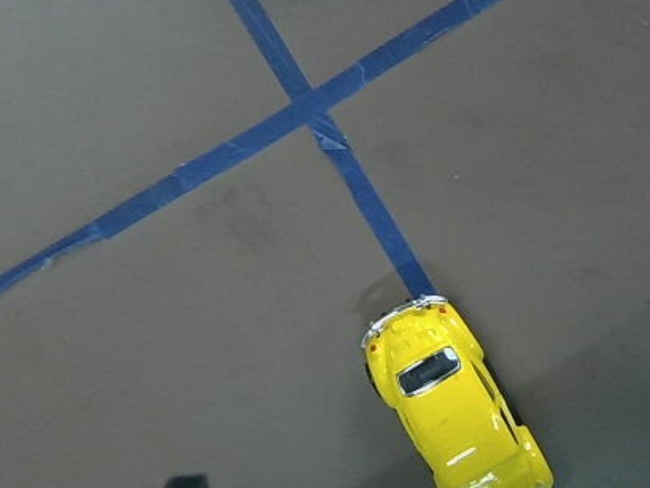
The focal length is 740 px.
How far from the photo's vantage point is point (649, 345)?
325 millimetres

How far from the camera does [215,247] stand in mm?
320

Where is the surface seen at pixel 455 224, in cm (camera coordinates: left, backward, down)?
(-5.6, -31.6, -0.8)

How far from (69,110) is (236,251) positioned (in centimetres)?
8.9

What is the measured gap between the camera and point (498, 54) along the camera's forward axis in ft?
0.986

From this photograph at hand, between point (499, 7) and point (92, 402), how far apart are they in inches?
9.58

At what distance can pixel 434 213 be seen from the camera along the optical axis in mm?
315

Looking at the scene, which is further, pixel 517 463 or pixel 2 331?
pixel 2 331

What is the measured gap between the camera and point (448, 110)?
0.306m

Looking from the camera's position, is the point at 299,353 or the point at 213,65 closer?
the point at 213,65

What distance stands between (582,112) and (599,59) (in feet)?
0.074

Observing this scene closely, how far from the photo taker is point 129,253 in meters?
0.321

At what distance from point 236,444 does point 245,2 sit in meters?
0.191

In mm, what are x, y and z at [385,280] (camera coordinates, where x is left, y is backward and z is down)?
(-26, -322, 16)

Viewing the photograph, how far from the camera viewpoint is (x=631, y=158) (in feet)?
1.010

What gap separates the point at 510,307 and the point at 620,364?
2.27 inches

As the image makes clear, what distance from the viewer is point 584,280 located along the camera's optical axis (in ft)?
1.050

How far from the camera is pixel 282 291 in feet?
1.061

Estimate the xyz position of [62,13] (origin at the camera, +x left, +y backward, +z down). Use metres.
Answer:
(0.105, -0.301, -0.092)

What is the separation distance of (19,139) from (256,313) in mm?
121
